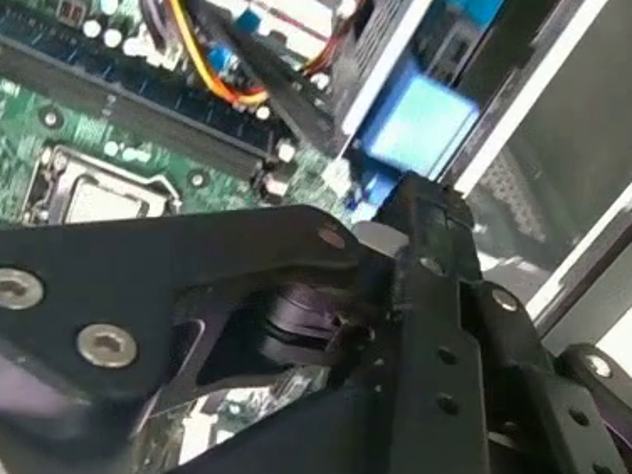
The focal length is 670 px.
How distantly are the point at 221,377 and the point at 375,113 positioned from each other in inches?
4.29

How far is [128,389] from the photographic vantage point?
7.2cm

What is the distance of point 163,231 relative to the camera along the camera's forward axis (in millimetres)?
97

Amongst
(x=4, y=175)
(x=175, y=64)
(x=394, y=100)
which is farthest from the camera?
(x=4, y=175)

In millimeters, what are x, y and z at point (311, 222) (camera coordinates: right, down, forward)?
(-1, -3, 119)

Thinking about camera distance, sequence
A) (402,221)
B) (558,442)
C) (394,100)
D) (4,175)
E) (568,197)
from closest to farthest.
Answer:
(558,442)
(402,221)
(394,100)
(568,197)
(4,175)

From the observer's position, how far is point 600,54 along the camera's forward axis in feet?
0.88

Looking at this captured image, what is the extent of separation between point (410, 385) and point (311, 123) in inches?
7.75

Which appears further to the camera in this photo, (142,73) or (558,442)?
(142,73)

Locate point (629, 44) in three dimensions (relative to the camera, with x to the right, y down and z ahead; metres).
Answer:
(0.121, -0.075, 0.248)

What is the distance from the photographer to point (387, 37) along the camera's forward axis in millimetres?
195

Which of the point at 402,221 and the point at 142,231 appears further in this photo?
the point at 402,221

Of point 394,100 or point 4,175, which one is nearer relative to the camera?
point 394,100

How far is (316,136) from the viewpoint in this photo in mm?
270

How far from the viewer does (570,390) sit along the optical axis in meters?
0.10

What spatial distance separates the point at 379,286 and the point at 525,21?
97mm

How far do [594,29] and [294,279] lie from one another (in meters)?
0.23

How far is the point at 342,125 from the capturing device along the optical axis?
206mm

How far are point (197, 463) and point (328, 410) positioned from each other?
0.062ft

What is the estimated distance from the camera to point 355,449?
0.08 m

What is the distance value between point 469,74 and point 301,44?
11.2cm

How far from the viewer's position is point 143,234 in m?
0.10

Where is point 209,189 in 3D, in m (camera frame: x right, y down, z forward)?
(-0.056, -0.025, 0.363)
